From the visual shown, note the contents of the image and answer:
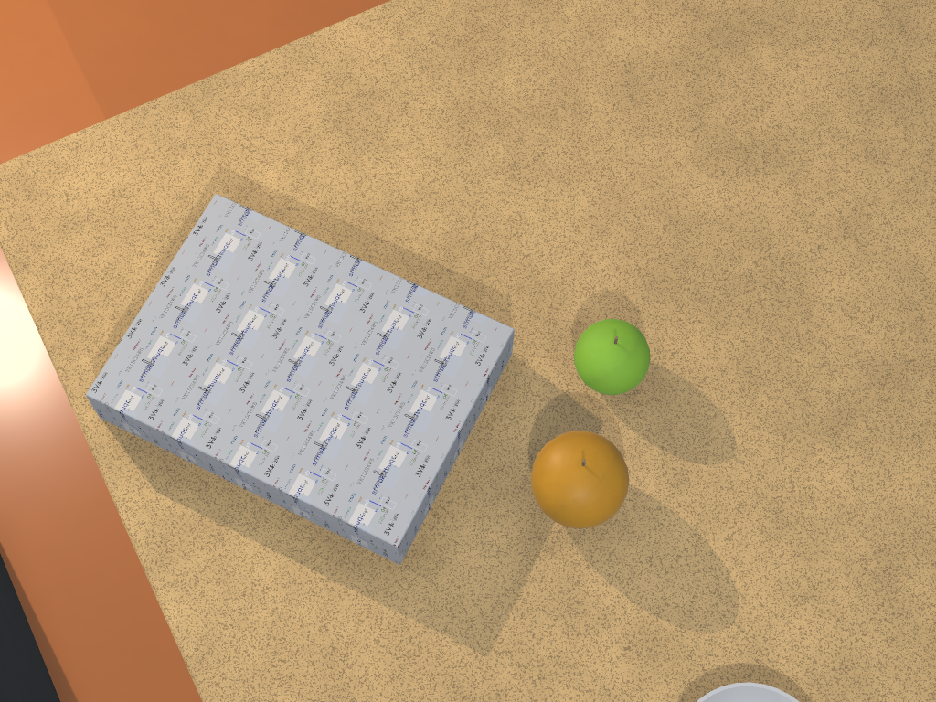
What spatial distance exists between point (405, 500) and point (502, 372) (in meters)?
0.16

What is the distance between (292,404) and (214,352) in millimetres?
82

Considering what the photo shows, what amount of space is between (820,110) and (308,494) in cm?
60.9

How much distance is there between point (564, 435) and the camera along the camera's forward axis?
1.20m

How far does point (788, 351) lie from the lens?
1295 mm

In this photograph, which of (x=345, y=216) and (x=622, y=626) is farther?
(x=345, y=216)

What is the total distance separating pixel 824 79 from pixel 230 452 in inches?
26.09

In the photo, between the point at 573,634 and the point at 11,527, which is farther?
the point at 11,527

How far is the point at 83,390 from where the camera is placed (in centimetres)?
127.7

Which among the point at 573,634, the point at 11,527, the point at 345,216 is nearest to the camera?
the point at 573,634

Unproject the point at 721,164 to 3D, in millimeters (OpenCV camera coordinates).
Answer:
(234, -173, 1370)

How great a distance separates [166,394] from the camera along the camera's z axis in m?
1.22

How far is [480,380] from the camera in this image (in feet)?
4.02

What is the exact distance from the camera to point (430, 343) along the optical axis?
1.24m

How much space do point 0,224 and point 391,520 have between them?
46.9 centimetres

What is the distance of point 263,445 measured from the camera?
47.26 inches

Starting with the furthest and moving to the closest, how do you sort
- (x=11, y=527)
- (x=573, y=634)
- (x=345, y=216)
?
(x=11, y=527), (x=345, y=216), (x=573, y=634)

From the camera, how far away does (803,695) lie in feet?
3.86

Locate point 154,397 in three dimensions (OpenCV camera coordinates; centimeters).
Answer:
(-25.7, 3.8, 121.7)

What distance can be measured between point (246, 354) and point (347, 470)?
0.13 m

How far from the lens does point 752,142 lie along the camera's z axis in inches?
54.31

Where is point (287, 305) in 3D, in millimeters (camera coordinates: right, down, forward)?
(-152, -38, 1250)
